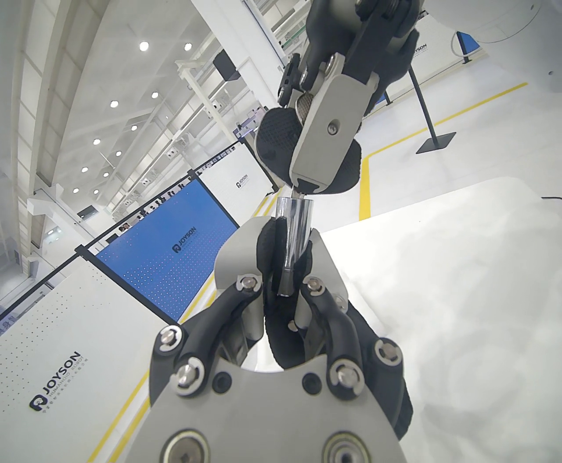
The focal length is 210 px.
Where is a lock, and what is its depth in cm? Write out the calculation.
Location: (292, 237)
Endpoints: (287, 296), (295, 198)
Apparent size = √((295 − 287)² + (296 − 198)²) = 98 px
Real size ≈ 4.7 cm
Depth = focal length × real size ÷ apparent size = 210 × 4.7 ÷ 98 = 10.1 cm
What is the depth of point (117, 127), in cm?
488.4
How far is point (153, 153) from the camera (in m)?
5.85
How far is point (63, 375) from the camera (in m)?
1.34
